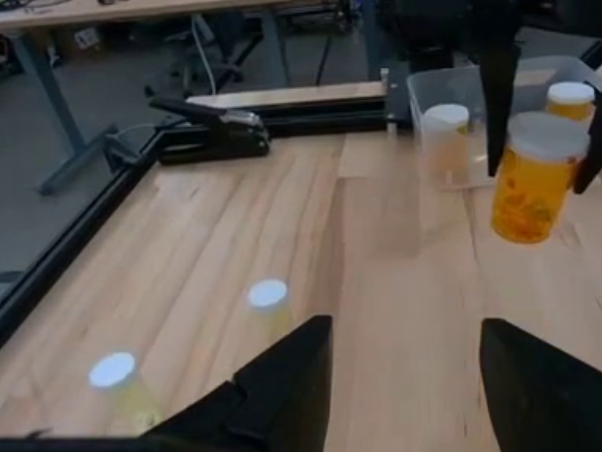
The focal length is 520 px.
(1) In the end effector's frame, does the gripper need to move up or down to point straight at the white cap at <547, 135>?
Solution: Up
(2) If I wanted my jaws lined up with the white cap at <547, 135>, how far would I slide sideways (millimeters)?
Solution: Right 84 mm
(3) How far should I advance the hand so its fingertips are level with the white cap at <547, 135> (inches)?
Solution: 7.2 in
